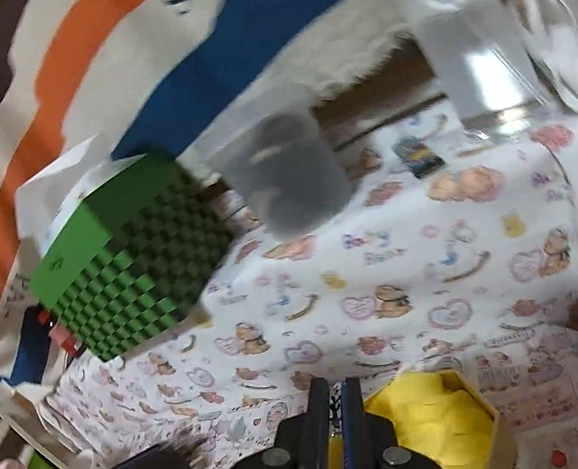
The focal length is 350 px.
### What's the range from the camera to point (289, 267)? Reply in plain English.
That's 255 mm.

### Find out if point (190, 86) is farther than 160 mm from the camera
yep

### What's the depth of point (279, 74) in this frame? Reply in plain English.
260 mm.

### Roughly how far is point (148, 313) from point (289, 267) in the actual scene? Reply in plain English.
roughly 136 mm

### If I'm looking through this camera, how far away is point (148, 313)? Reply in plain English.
Close to 286 mm.

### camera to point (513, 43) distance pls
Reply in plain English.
About 170 mm.

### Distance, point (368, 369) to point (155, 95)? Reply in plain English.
323 mm or so.

